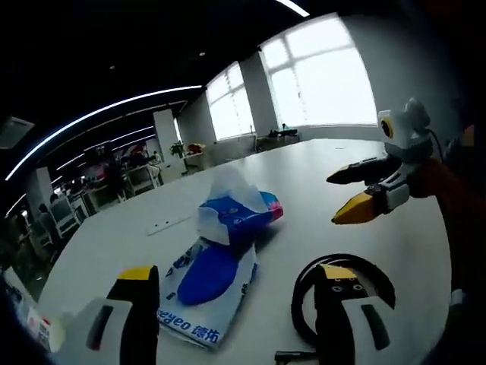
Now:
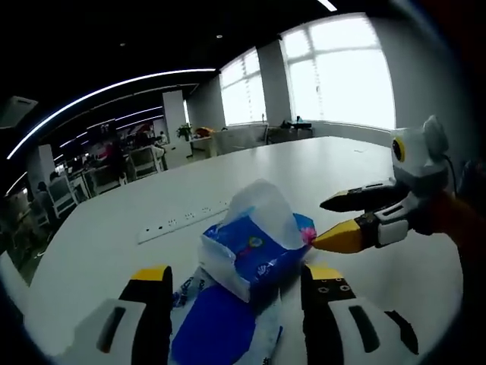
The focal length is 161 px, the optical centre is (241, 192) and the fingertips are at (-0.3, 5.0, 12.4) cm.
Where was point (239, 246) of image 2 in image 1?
[222, 209]
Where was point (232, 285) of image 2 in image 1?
[218, 237]
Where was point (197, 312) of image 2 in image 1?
[197, 266]
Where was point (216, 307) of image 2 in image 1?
[209, 259]
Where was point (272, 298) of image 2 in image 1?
[248, 247]
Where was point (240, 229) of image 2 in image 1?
[222, 203]
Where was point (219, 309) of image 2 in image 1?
[211, 259]
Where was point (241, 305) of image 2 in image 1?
[227, 253]
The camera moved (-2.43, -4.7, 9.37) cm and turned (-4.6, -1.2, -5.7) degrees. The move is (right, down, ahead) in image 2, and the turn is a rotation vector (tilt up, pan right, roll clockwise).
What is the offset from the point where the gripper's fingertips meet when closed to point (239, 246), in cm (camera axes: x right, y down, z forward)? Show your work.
In image 1: (222, 209)
Lens distortion: small
With the camera's turn undone = (222, 209) rotated by (4.6, 1.2, 5.7) degrees = (225, 194)
Shift in y = 194 - 246 = -52 px
Pixels from centre = 194 - 192 = 2 px
Depth = (focal length * move down - pixels from centre * move ahead) / shift = (161 * (-4.7) - 2 * 9.37) / (-52) = (-756.7 - 18.74) / (-52) = -775.44 / (-52) = 14.9 cm
Right of the camera: about -0.3 cm
Down from the camera: about 5.2 cm
Offset = (right, down, depth) - fingertips = (-0.3, 5.2, 14.9) - (-0.3, 5.0, 12.4) = (0.0, 0.2, 2.5) cm
Is that point where the fingertips would close? no
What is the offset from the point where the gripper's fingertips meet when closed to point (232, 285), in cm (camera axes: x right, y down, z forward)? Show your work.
In image 1: (218, 237)
Lens distortion: too large to triangulate
Estimated depth: about 13.5 cm
Right of the camera: about -0.9 cm
Down from the camera: about 8.9 cm
Offset = (right, down, depth) - fingertips = (-0.9, 8.9, 13.5) - (-0.3, 5.0, 12.4) = (-0.6, 3.9, 1.1) cm
Is that point where the fingertips would close? no
